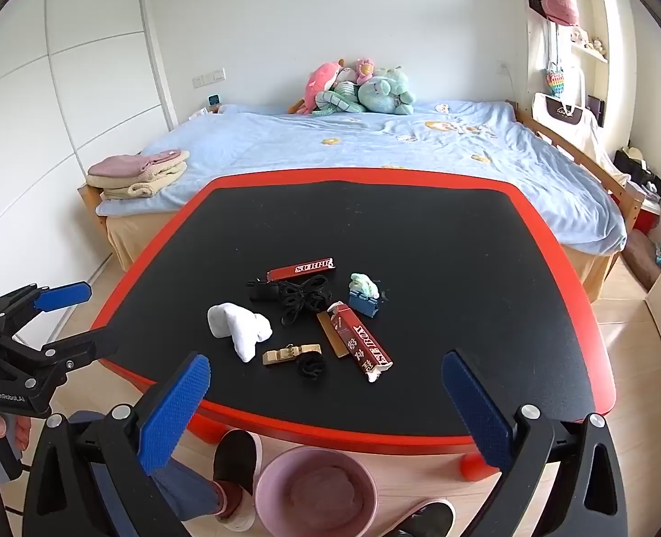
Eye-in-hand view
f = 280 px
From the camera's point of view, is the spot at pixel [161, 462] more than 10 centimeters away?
No
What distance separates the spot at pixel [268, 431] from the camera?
22.2 centimeters
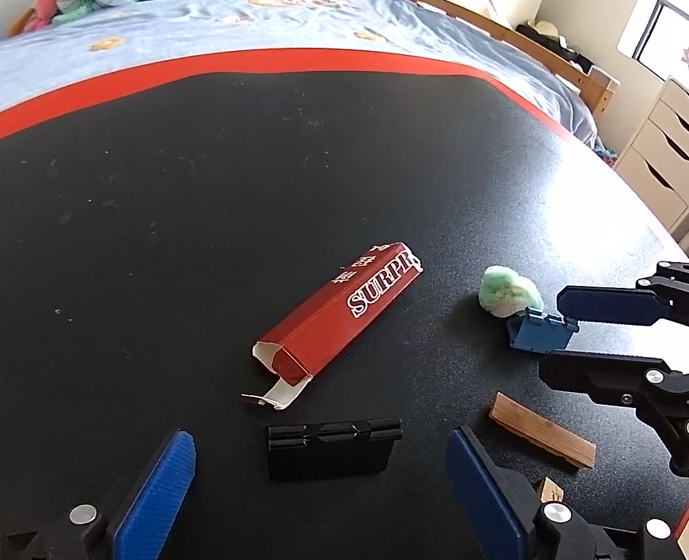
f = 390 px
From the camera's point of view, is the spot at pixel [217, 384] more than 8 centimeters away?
Yes
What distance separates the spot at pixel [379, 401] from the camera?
13.7 centimeters
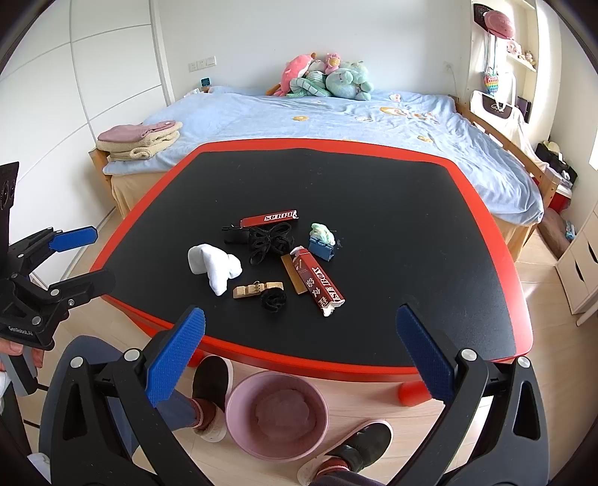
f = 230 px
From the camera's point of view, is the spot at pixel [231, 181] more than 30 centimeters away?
Yes
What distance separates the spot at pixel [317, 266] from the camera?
26.4 centimeters
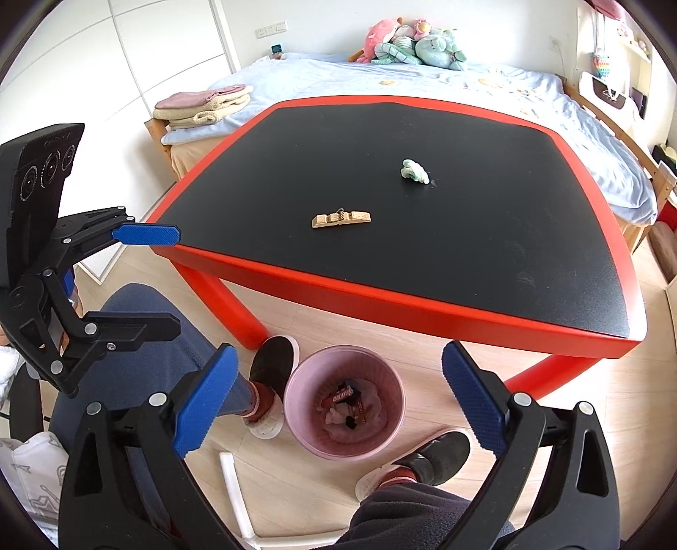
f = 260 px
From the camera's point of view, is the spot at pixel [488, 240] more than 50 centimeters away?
No
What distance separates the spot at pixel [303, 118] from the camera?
46.4 centimeters
